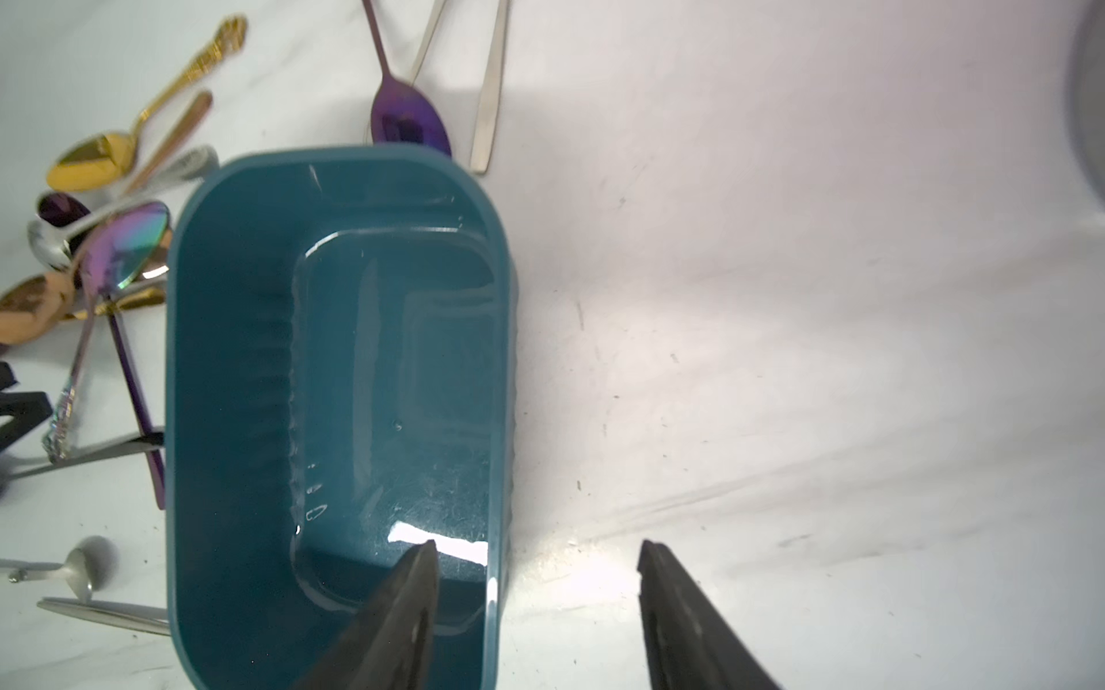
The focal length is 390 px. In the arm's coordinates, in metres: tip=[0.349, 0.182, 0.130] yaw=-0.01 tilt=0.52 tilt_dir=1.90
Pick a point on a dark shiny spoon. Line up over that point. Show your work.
Dark shiny spoon: pixel (404, 118)
Going straight down, the gripper lands at: (579, 450)
Error right in the picture ≈ -0.091 m
Error up in the picture ≈ 0.165 m
Picture right, in the arm's axes = (cos(yaw), sin(yaw)) = (cos(-0.01), sin(-0.01)) = (1.000, -0.010)
Picture up, in the arm's axes = (-sin(yaw), cos(yaw)) = (0.010, 1.000)
Move = error right × picture right + error up × picture up = -0.091 × (1.000, -0.010) + 0.165 × (0.010, 1.000) = (-0.089, 0.166) m
Goal = tip + move = (0.349, 0.182) + (-0.089, 0.166) = (0.260, 0.348) m
Distance to move = √((-0.089)² + 0.166²) = 0.188 m
Lined up to begin with (within 0.02 m)? 0.188 ≥ 0.02, so no
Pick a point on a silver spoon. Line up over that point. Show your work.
Silver spoon: pixel (78, 576)
Going straight down, the gripper lands at: (579, 450)
Error right in the picture ≈ -0.360 m
Error up in the picture ≈ -0.104 m
Picture right, in the arm's axes = (cos(yaw), sin(yaw)) = (cos(-0.01), sin(-0.01)) = (1.000, -0.010)
Picture up, in the arm's axes = (-sin(yaw), cos(yaw)) = (0.010, 1.000)
Move = error right × picture right + error up × picture up = -0.360 × (1.000, -0.010) + (-0.104) × (0.010, 1.000) = (-0.361, -0.100) m
Goal = tip + move = (0.349, 0.182) + (-0.361, -0.100) = (-0.012, 0.082) m
Distance to move = √((-0.361)² + (-0.100)²) = 0.375 m
Lined up to begin with (within 0.02 m)? 0.375 ≥ 0.02, so no
